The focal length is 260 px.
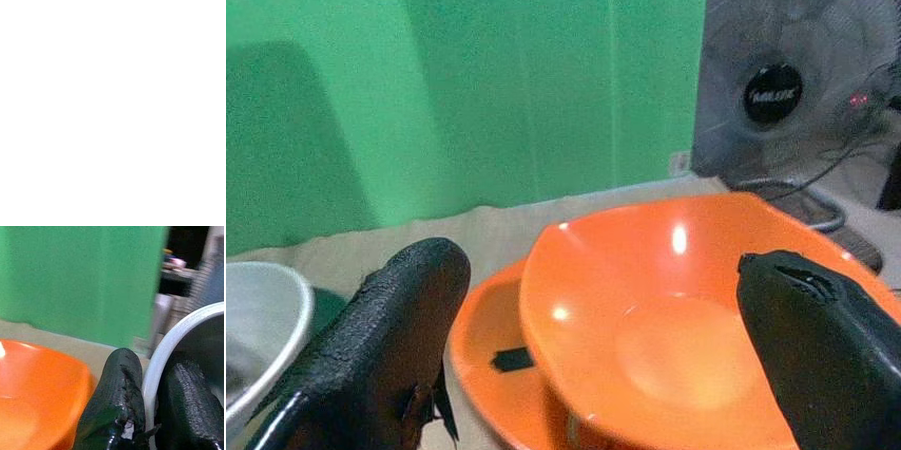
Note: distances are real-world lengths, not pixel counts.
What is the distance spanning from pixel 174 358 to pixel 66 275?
14.19 inches

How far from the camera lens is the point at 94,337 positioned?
0.438 m

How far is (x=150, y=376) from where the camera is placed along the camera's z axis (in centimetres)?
7.3

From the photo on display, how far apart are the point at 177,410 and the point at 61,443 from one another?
0.632ft

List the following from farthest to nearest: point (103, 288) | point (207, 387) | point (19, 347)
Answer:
point (103, 288), point (19, 347), point (207, 387)

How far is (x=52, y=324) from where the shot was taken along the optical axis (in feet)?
1.506

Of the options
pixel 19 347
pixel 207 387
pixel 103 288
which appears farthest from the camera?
pixel 103 288

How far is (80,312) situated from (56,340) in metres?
0.068

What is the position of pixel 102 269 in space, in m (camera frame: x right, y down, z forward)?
(-0.013, -0.100, 0.383)

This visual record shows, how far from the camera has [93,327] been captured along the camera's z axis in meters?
0.430

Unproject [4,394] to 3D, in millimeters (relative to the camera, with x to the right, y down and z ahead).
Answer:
(-125, 66, 309)

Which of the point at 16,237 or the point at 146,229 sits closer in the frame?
the point at 146,229

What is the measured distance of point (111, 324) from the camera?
0.415 meters

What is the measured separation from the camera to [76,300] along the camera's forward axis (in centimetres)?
42.1

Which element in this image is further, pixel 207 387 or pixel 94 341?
pixel 94 341

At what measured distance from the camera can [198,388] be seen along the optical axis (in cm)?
6.4

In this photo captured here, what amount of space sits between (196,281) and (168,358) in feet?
1.932

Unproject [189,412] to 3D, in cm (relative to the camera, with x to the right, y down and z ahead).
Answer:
(1.8, 1.7, 5.9)

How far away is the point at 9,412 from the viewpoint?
0.292m

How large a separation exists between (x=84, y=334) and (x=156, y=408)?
1.238 feet

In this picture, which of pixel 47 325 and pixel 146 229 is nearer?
pixel 146 229

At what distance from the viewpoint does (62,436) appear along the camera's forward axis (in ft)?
0.739

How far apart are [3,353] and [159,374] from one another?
0.287m
